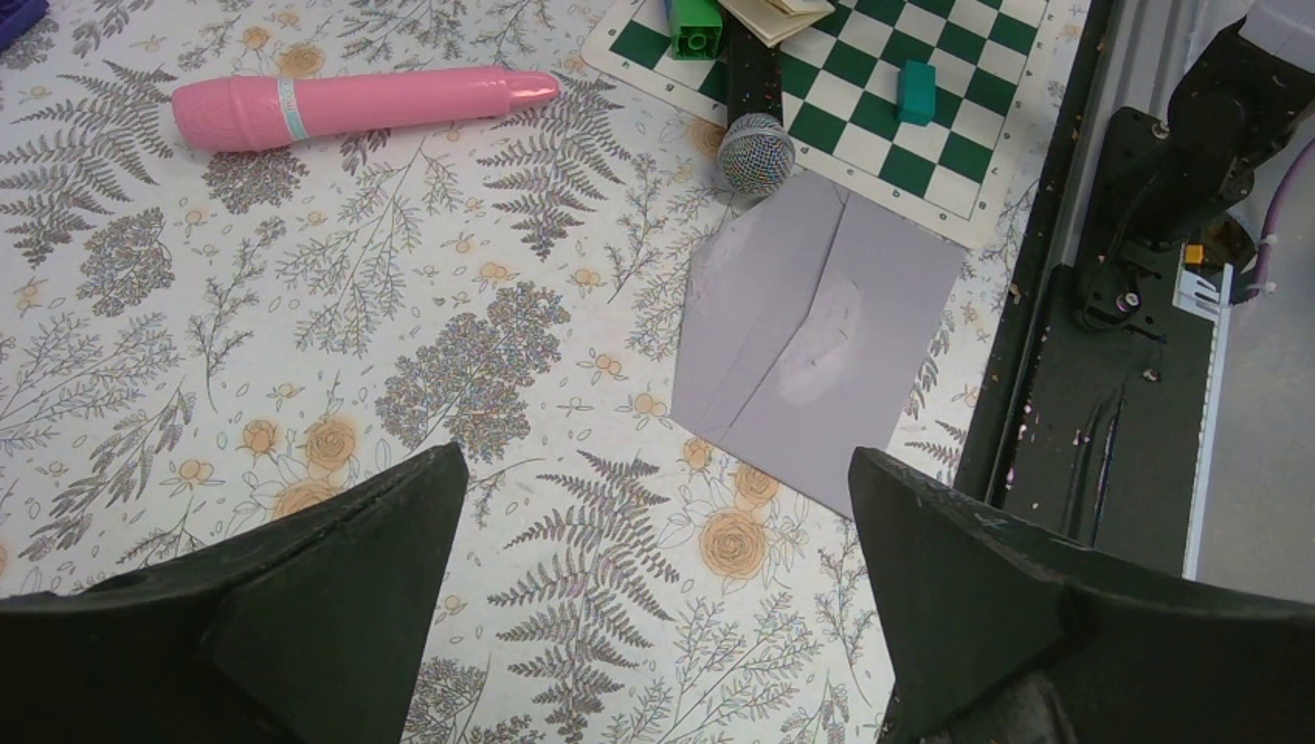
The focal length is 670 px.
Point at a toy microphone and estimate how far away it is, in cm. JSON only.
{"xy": [244, 112], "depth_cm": 40.3}
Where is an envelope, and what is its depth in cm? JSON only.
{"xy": [824, 278], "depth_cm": 45.4}
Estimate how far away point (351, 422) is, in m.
0.385
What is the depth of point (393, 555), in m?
0.112
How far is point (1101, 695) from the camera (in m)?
0.064
